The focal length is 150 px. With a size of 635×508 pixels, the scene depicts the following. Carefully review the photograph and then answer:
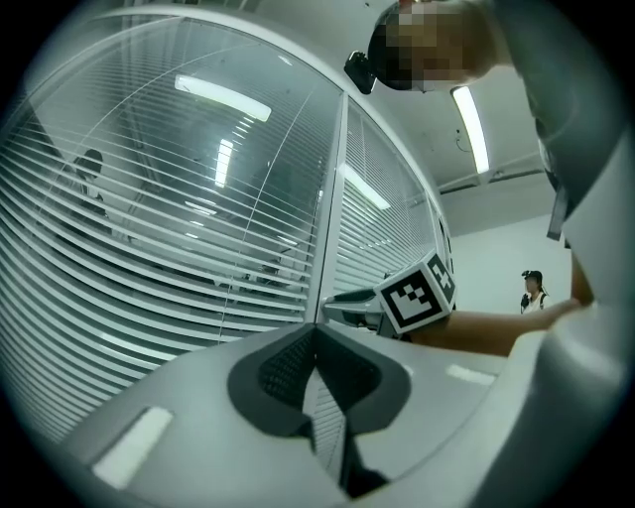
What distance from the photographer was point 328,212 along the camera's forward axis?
35.2cm

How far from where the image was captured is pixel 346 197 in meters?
0.450

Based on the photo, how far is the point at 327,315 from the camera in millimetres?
269

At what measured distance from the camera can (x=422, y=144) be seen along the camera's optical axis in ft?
5.652

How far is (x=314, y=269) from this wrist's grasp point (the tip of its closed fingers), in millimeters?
210

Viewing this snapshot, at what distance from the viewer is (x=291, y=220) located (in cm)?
31.6

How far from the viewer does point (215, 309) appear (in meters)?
0.200

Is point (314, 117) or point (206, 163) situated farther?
point (314, 117)

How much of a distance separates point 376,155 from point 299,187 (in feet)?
2.006

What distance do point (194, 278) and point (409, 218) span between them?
0.951 metres

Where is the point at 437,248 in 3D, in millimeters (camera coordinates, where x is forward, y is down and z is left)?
(1082, -30, -1015)

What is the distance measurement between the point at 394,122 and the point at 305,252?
6.108 ft

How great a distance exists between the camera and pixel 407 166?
1.030 m

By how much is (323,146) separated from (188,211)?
16.97 inches

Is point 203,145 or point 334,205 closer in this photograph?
point 203,145

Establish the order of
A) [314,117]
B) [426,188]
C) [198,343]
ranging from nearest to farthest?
1. [198,343]
2. [314,117]
3. [426,188]

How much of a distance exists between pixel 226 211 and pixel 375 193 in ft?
1.803

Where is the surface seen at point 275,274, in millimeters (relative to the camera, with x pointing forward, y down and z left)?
(277, 43, 81)

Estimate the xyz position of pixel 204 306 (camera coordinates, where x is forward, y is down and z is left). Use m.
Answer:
(0.191, 0.083, 0.174)

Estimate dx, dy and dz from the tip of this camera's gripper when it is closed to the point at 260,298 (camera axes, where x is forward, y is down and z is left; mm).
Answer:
(139, 29, 110)

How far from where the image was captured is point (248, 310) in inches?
9.13

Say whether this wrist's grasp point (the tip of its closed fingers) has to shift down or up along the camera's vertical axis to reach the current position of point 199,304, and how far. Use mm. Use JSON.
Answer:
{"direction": "down", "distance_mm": 26}

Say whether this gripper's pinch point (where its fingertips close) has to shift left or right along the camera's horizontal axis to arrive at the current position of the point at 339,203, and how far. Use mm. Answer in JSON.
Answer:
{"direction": "right", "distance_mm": 48}

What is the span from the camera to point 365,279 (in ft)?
1.423

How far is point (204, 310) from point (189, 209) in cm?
16.1

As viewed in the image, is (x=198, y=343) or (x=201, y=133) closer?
(x=198, y=343)

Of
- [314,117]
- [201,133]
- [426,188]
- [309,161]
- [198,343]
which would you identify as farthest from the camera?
[426,188]
